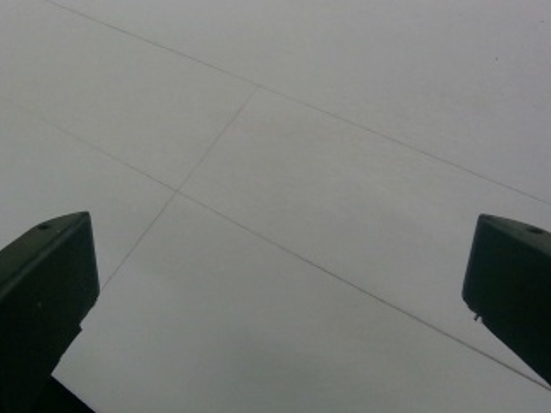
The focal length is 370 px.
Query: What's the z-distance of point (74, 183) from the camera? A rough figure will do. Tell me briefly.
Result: Roughly 21 centimeters.
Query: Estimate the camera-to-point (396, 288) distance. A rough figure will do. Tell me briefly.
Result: Maybe 19 centimeters.
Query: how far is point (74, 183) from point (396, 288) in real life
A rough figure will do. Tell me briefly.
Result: It comes to 19 centimeters.
